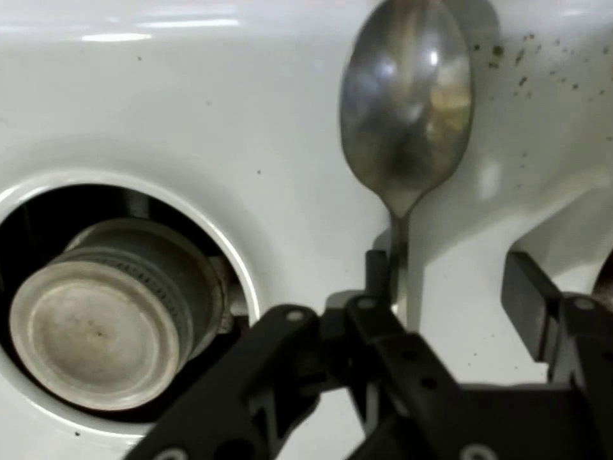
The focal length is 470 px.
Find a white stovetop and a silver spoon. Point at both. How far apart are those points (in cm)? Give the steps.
White stovetop: at (161, 96), depth ≈ 15.4 cm
Silver spoon: at (405, 106), depth ≈ 14.1 cm
Difference across the image ≈ 7.9 cm
Depth difference = 15.4 − 14.1 = 1.3 cm
Total distance = √(difference across the image² + depth difference²) = √(7.9² + 1.3²) = 8.0 cm
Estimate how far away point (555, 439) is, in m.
0.08
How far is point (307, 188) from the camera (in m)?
0.16
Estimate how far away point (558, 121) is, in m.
0.15
